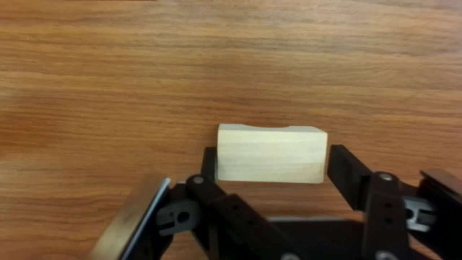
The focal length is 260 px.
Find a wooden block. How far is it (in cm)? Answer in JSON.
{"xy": [265, 154], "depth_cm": 15.6}
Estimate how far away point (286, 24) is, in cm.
16.8
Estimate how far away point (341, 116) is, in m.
0.177
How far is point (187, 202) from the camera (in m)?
0.113
